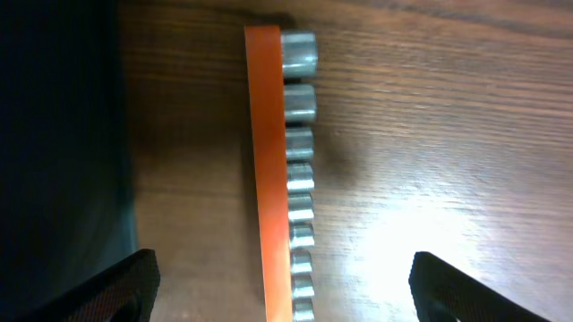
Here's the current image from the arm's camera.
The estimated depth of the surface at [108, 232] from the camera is 115 mm.
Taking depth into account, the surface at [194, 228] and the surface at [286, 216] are 44 mm apart.
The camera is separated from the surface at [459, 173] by 120 mm.
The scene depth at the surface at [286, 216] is 106 mm.
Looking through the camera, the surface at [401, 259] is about 131 mm away.
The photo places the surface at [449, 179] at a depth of 120 mm.
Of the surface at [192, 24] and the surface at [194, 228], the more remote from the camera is the surface at [194, 228].
